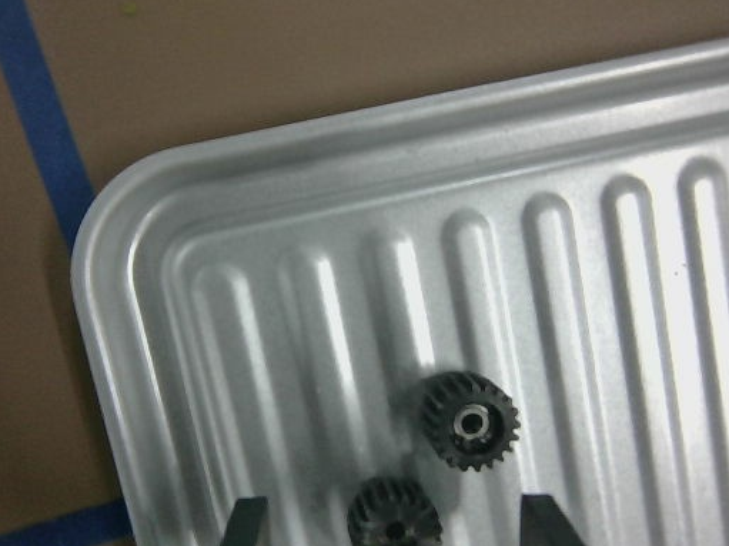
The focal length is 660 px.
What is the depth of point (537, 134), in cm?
16.0
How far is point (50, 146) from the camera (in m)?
0.152
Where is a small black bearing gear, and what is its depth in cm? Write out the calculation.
Position in the image: (393, 519)
Opposite edges: (348, 529), (441, 529)
Apparent span = 441 − 348 = 93 px
Real span ≈ 2.2 cm
Depth = focal length × real span / apparent span = 660 × 2.2 / 93 = 15.6 cm
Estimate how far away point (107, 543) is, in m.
0.163
